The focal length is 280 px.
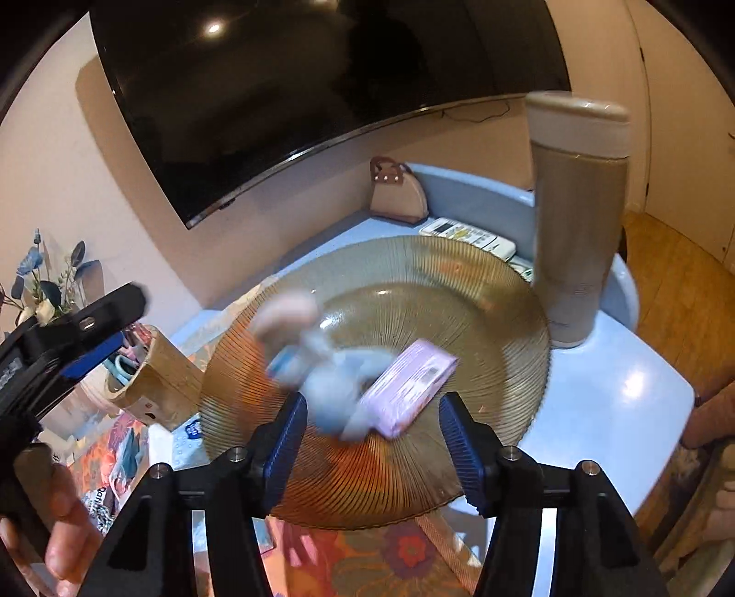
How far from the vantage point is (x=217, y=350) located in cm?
23.7

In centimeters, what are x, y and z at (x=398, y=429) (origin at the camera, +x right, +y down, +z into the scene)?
(2.1, 7.8, 20.2)

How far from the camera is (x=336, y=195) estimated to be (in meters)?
0.487

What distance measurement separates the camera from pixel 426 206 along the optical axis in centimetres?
40.2

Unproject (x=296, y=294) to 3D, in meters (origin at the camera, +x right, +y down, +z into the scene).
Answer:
(-0.081, -0.034, 0.303)

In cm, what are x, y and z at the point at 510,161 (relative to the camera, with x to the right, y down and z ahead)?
(39.0, -45.7, 62.4)

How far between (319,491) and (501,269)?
23.7cm

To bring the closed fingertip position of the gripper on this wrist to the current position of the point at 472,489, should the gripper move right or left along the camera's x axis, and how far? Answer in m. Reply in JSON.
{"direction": "right", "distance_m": 0.029}

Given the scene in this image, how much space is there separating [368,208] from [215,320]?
1.142 feet

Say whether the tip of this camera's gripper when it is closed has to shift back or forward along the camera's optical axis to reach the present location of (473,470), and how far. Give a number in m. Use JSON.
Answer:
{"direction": "back", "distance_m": 0.057}

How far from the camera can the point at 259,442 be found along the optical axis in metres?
0.082

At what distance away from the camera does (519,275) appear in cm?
20.9

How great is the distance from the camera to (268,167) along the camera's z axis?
314mm

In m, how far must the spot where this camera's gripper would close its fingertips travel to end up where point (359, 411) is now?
0.082

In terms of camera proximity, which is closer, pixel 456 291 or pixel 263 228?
pixel 456 291

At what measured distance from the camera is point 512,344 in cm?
20.4

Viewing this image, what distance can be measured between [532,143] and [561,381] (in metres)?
0.184

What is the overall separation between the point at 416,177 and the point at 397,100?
13.1 centimetres

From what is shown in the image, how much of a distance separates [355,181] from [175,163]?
12.97 inches

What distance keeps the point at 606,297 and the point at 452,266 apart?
0.561 feet

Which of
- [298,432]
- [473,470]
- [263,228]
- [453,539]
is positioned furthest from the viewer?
[263,228]

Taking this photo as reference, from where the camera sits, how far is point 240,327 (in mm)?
258

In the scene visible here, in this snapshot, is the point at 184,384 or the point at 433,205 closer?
the point at 184,384

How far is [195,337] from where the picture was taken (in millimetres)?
410

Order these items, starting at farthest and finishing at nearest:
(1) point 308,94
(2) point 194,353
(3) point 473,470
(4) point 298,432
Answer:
(2) point 194,353 → (1) point 308,94 → (4) point 298,432 → (3) point 473,470

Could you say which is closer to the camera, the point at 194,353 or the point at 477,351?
the point at 477,351

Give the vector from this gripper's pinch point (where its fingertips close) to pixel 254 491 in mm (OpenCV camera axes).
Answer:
(-34, 10, -64)
